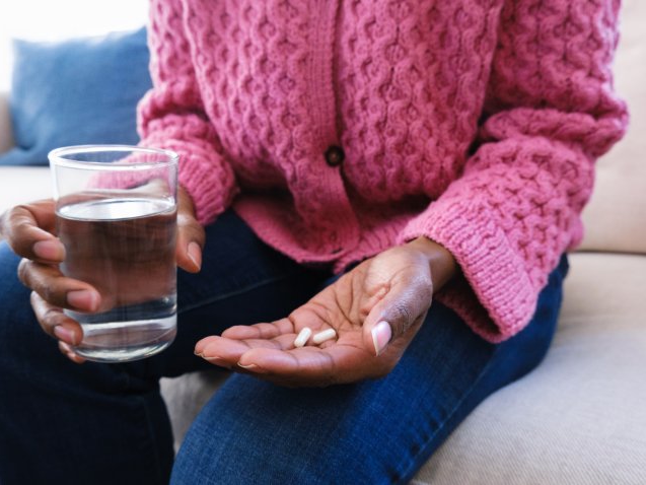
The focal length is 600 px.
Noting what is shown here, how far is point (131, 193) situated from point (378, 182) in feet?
1.05

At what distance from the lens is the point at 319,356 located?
443 mm

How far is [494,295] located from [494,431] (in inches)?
5.0

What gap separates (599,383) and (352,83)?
1.36 feet

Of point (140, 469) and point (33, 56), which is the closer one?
point (140, 469)

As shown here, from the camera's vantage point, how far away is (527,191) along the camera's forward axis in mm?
611

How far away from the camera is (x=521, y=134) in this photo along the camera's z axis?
66 centimetres

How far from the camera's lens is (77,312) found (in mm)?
483

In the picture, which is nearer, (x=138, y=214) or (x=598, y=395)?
(x=138, y=214)

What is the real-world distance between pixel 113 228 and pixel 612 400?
489 millimetres

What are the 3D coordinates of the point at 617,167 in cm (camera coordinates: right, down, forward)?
(50, -13, 101)

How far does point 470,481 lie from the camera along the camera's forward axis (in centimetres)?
53

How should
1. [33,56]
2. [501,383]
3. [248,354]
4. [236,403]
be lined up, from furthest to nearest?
[33,56] > [501,383] > [236,403] > [248,354]

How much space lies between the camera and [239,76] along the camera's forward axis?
697mm

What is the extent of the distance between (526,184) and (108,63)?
132cm

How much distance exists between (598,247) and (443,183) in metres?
0.52

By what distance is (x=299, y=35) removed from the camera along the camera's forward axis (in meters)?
0.66

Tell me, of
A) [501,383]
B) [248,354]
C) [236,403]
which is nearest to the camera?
[248,354]

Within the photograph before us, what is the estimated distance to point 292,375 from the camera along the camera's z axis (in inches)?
17.1

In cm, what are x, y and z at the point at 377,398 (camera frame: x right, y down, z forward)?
(5, 13, 52)

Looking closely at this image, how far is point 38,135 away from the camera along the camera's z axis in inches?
66.8

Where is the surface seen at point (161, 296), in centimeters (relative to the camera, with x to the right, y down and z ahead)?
(-13, 4, 49)

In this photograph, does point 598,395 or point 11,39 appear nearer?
point 598,395
